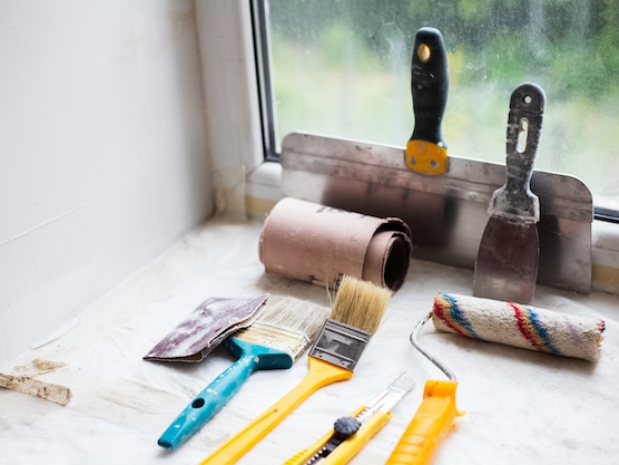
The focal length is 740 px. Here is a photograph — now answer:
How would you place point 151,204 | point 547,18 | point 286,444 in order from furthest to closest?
point 151,204 → point 547,18 → point 286,444

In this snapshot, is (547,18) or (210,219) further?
(210,219)

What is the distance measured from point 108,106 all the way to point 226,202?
0.32 m

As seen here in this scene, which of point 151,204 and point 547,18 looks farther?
point 151,204

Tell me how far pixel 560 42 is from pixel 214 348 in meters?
0.59

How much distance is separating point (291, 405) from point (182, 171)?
50 centimetres

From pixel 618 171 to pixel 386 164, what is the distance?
0.32 m

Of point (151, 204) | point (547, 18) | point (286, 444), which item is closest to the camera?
point (286, 444)

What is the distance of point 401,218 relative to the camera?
1.12m

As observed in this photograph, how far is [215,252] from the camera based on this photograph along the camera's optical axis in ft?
3.88

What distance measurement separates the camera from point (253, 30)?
115 cm

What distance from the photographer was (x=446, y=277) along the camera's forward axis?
3.60ft

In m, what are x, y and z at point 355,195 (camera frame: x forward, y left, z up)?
(1.14, -0.07, 0.06)

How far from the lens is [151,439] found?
817mm

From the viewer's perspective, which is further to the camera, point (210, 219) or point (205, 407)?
point (210, 219)

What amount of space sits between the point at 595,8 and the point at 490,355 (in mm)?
453

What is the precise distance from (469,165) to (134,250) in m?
0.51

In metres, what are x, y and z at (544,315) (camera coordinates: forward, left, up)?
(0.91, -0.29, -0.10)

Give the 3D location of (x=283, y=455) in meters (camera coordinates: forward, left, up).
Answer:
(0.79, 0.03, -0.24)

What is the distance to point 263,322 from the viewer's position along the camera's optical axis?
967 mm

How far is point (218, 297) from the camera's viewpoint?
3.49 feet

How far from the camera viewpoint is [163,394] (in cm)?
88

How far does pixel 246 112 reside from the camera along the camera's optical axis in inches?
47.2
